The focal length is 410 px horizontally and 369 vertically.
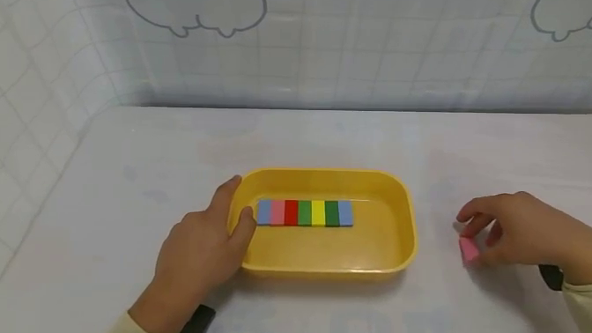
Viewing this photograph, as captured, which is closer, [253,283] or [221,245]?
[221,245]

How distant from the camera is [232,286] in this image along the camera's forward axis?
0.55m

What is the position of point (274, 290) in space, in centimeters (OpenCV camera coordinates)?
(-2.7, 17.4, 55.0)

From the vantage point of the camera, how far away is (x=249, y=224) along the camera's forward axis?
1.698 ft

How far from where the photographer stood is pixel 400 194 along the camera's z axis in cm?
56.8

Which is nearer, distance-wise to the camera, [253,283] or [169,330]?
[169,330]

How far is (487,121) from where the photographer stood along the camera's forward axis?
0.73m

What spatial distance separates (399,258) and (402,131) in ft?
0.87

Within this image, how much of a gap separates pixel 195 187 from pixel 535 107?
63.5cm

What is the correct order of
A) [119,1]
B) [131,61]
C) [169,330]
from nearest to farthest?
[169,330]
[119,1]
[131,61]

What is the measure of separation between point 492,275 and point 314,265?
234 millimetres

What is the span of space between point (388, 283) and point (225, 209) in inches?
9.22

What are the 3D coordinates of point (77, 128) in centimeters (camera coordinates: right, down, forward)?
(-38.1, -7.4, 71.8)

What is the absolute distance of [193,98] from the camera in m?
0.77

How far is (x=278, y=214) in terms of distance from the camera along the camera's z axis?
0.61m

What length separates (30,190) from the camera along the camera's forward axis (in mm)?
593

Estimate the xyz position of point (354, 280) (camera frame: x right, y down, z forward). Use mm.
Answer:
(76, 162, 554)

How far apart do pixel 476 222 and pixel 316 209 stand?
0.22 m

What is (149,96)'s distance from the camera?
79.1cm

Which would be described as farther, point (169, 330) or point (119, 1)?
point (119, 1)

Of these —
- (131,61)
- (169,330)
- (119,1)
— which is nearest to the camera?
(169,330)

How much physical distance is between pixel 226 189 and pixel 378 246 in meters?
0.22

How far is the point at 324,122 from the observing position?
749mm
